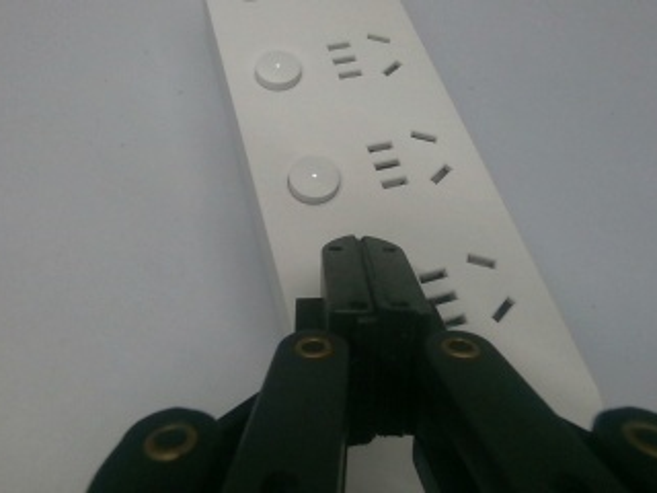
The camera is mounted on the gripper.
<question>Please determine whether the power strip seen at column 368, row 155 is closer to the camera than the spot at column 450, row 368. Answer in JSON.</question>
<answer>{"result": false}</answer>
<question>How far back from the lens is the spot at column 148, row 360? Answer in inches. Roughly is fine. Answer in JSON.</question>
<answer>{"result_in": 5}</answer>
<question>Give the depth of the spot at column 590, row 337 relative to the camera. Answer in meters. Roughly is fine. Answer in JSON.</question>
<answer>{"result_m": 0.15}</answer>
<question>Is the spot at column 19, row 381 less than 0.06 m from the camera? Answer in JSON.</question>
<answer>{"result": false}</answer>
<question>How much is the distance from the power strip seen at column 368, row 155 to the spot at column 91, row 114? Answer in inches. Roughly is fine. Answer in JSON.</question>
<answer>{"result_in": 4}</answer>
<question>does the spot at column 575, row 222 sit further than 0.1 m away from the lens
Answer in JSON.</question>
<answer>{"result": true}</answer>
